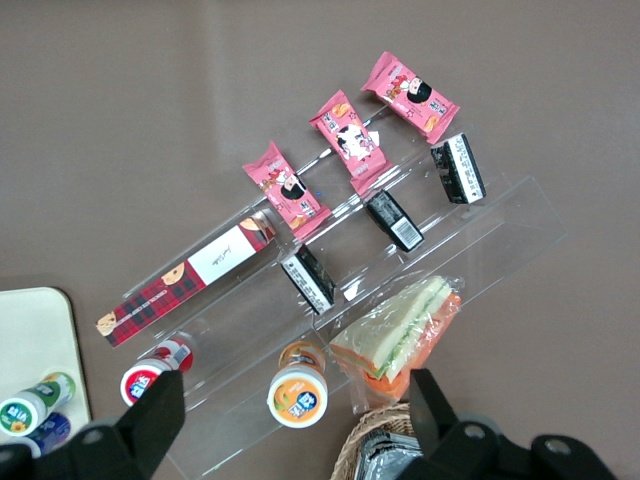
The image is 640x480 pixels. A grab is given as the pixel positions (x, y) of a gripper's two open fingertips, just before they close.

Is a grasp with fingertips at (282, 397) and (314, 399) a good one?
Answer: No

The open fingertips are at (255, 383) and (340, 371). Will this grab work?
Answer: Yes

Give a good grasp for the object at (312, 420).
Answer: [[262, 378], [336, 390]]

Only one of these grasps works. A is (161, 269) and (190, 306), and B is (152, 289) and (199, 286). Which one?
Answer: A

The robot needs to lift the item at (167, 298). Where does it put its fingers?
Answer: [[176, 258], [204, 297]]

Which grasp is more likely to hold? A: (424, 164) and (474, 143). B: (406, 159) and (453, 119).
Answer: A

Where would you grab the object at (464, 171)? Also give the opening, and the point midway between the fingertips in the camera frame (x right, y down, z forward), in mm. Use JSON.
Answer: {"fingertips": [[424, 166], [485, 170]], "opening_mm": 70, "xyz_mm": [150, -83, 443]}

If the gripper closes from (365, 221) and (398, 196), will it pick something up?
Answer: Yes

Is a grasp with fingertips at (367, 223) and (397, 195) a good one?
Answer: Yes

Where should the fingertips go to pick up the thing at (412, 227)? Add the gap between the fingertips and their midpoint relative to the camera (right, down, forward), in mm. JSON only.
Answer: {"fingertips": [[373, 234], [408, 205]], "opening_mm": 52, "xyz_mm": [78, -24, 450]}

